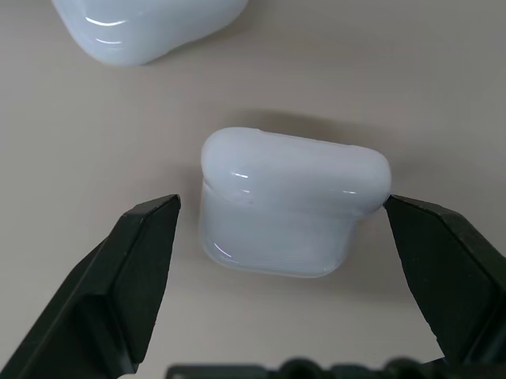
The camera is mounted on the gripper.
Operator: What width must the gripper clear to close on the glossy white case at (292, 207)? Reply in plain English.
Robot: The width of the glossy white case at (292, 207) is 4.7 centimetres.
